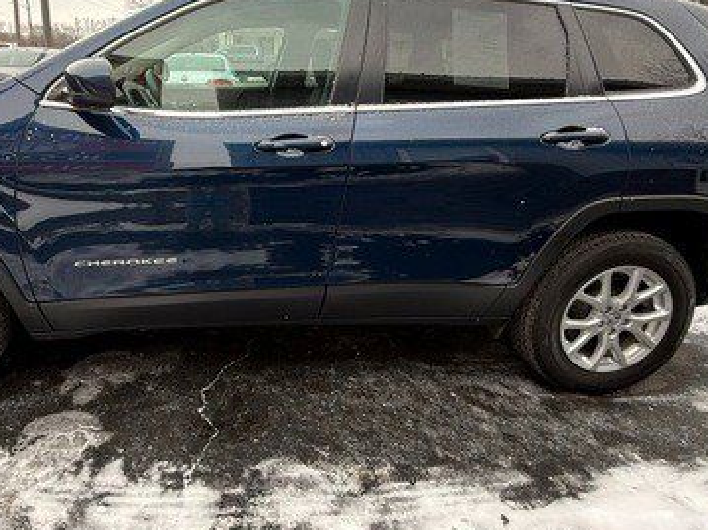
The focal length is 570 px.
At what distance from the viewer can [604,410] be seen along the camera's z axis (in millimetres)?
2846

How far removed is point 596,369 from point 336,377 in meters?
1.20

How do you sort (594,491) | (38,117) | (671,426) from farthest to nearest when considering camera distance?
(671,426) > (594,491) > (38,117)

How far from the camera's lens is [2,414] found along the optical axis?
2286 mm

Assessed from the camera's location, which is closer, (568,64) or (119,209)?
(119,209)

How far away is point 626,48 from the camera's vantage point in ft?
8.52

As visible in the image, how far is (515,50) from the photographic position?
2.45 metres

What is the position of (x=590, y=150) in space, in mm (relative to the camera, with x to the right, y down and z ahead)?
(947, -483, 2493)

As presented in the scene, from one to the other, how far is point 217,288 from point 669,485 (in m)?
1.85

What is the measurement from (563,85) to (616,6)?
1.58ft

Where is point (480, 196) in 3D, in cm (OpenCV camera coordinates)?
(50, -29, 242)

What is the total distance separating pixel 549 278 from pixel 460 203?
609 mm

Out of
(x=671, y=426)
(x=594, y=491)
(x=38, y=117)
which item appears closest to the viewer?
(x=38, y=117)

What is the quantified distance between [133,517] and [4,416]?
0.84 metres

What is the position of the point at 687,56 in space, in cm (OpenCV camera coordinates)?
(142, -93, 267)

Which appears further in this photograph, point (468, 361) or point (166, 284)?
point (468, 361)

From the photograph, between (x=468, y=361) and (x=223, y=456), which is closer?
(x=223, y=456)

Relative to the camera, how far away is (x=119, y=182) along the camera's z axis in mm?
2043

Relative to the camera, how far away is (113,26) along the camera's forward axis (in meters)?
2.11

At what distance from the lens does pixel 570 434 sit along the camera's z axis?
2.64 meters

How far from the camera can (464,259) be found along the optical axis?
2536 mm

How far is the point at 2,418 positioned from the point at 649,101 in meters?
3.04

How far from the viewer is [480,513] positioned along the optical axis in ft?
7.07
